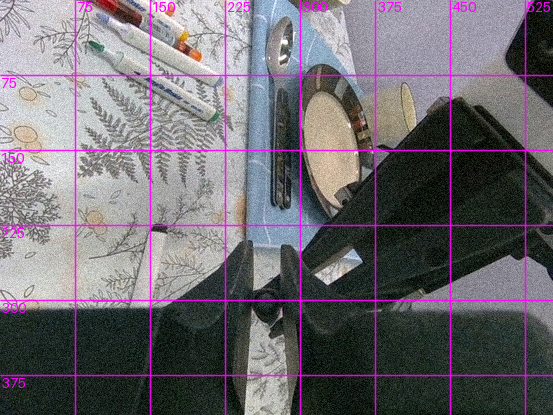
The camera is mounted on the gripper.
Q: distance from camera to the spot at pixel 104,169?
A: 9 inches
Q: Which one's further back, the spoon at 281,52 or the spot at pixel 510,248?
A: the spoon at 281,52
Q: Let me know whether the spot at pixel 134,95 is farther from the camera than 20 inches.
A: no
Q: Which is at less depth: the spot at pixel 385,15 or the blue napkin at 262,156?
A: the blue napkin at 262,156
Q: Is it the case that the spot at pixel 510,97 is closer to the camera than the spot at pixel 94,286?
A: yes
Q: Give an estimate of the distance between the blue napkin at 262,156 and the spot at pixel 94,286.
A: 8 inches
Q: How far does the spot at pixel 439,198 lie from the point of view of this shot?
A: 6 inches
